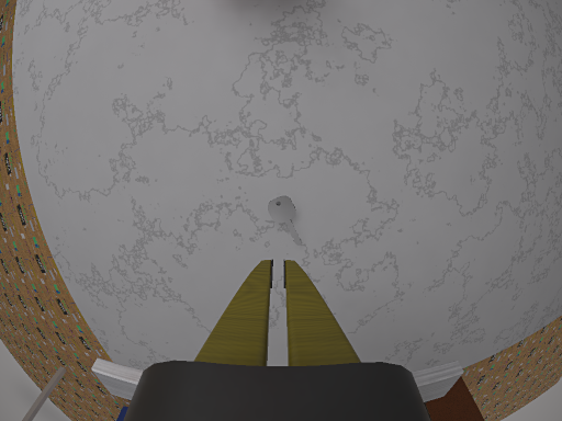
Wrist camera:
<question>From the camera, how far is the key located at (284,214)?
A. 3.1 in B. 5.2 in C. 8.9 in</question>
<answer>C</answer>
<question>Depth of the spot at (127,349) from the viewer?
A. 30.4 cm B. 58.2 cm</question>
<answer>A</answer>
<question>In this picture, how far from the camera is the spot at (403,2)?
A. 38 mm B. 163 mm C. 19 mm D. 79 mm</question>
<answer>B</answer>
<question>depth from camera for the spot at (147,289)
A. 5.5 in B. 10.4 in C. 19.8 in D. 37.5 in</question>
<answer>B</answer>
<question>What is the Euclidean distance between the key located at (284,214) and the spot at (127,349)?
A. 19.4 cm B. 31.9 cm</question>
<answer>B</answer>
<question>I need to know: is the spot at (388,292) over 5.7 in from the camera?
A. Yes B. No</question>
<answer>A</answer>
